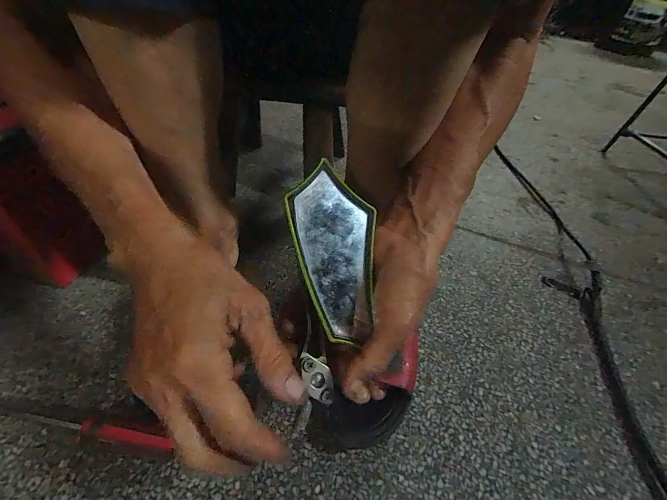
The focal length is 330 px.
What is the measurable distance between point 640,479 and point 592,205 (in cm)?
47.0

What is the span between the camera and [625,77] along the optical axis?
1.080 metres

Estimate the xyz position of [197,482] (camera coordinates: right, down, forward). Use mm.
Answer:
(-111, 189, 266)

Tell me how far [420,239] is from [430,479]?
0.212 meters

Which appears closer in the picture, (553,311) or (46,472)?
(46,472)

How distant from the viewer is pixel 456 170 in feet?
0.835

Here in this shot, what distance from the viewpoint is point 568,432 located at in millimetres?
316

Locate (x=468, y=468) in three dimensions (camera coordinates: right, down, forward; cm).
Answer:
(11.9, 19.3, 28.9)

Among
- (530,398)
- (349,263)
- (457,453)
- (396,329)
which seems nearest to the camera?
(396,329)

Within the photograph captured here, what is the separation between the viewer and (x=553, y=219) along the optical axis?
54.9 centimetres

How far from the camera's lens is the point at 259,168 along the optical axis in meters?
0.601

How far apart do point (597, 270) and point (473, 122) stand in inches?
14.33

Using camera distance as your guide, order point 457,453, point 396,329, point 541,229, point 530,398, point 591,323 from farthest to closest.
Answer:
1. point 541,229
2. point 591,323
3. point 530,398
4. point 457,453
5. point 396,329

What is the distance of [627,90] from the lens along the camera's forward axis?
3.398 ft

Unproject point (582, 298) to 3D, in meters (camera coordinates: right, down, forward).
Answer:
(0.327, 0.064, 0.429)

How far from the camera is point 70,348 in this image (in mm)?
337

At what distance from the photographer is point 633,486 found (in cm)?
28.9

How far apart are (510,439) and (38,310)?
0.507m

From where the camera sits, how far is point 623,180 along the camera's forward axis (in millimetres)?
691

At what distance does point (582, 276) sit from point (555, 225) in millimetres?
117

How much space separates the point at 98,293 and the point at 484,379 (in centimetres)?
44.8

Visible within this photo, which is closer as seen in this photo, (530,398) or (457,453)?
(457,453)

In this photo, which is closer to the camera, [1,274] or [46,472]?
[46,472]
